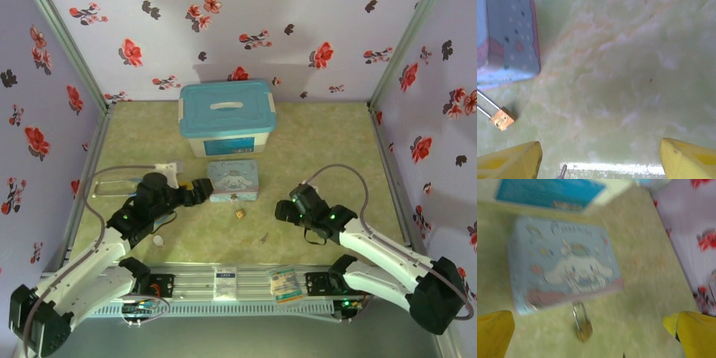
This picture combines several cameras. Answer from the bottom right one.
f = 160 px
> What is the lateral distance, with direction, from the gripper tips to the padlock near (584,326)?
17 millimetres to the left
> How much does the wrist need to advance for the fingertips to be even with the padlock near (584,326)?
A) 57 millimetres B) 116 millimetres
B)
